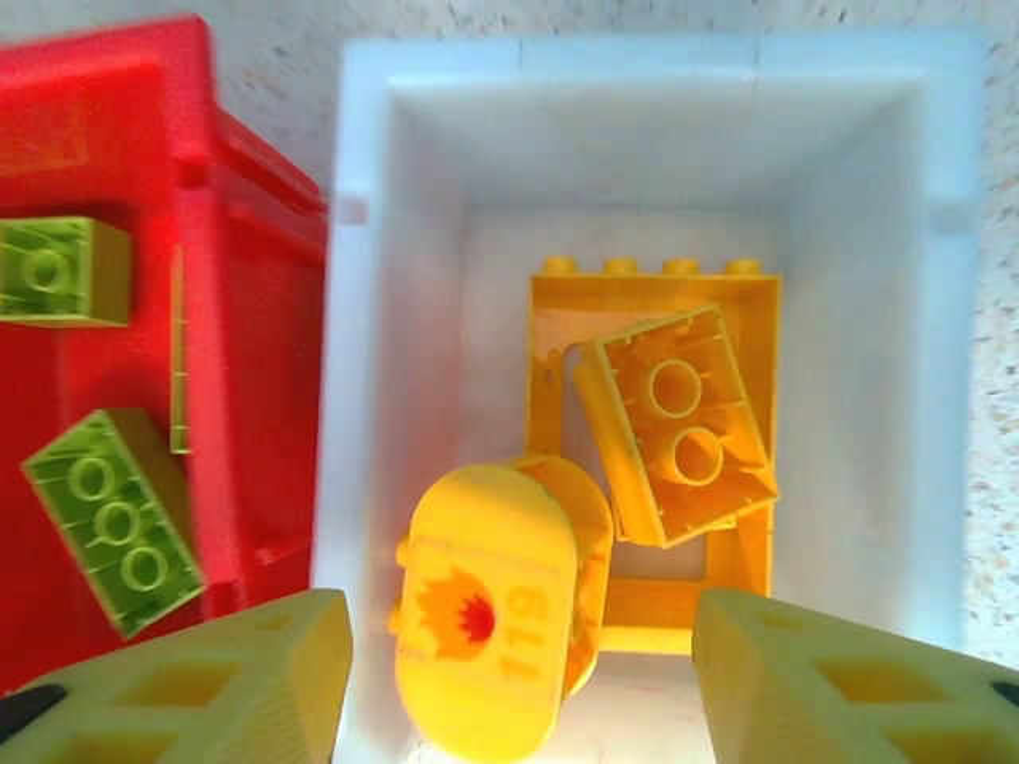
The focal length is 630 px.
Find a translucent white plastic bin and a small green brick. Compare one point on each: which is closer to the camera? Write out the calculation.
Translucent white plastic bin: pixel (815, 155), depth: about 14.1 cm
Small green brick: pixel (107, 481), depth: about 18.8 cm
Compare the depths: 14.1 < 18.8
Closer to the camera: translucent white plastic bin
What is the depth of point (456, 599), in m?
0.130
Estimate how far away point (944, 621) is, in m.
0.109
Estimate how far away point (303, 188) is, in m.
0.169
